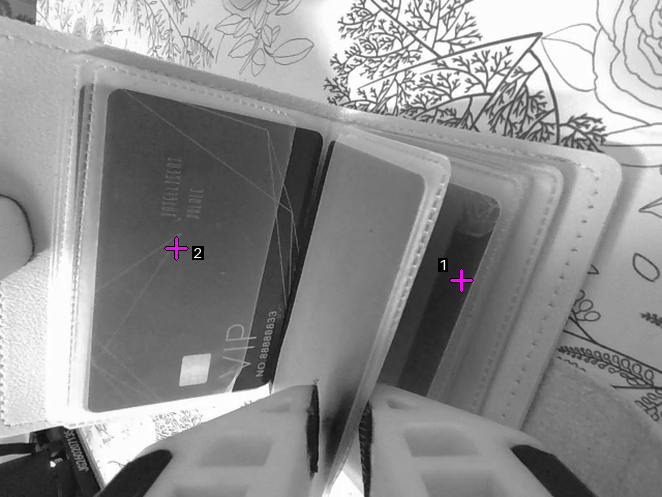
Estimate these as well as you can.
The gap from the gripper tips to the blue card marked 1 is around 4.0cm.
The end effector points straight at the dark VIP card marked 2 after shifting 4.0cm left and 2.9cm up.
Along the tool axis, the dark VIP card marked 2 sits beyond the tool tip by 2.1cm.
